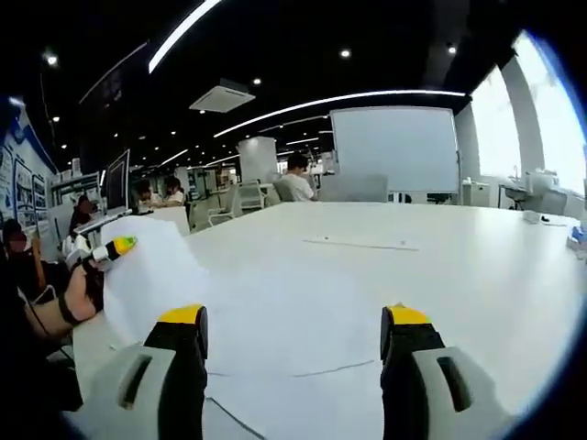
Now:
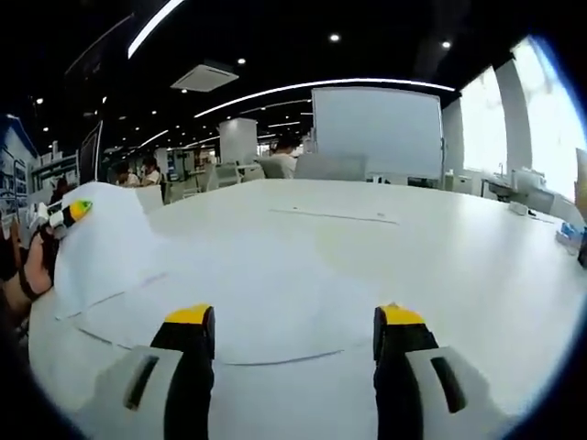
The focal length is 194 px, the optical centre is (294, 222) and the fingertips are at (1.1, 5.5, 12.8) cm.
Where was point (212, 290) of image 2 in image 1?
[250, 315]
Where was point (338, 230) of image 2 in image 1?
[365, 258]
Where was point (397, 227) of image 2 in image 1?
[419, 250]
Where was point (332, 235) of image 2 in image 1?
[359, 263]
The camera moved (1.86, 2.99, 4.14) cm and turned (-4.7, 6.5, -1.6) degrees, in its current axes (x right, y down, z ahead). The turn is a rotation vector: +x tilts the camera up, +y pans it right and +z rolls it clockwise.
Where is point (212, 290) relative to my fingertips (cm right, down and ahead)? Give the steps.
Same point in image 1: (250, 315)
Lens distortion: too large to triangulate
Estimated depth ≈ 17.6 cm
Right of the camera ≈ -8.3 cm
Down from the camera ≈ 6.9 cm
Offset = (right, down, depth) - fingertips = (-8.3, 6.9, 17.6) - (1.1, 5.5, 12.8) = (-9.4, 1.4, 4.8) cm
Between the fingers? no
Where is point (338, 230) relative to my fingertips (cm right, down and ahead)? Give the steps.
Same point in image 1: (365, 258)
Lens distortion: too large to triangulate
Estimated depth ≈ 31.8 cm
Right of the camera ≈ 7.5 cm
Down from the camera ≈ 1.3 cm
Offset = (right, down, depth) - fingertips = (7.5, 1.3, 31.8) - (1.1, 5.5, 12.8) = (6.4, -4.2, 19.0) cm
Between the fingers? no
